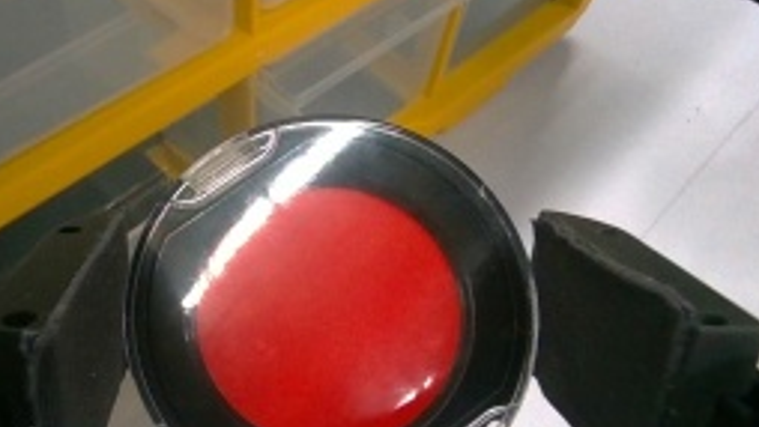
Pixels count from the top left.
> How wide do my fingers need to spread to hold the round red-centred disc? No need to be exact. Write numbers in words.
four centimetres
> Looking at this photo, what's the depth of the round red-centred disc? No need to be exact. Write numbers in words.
nine centimetres
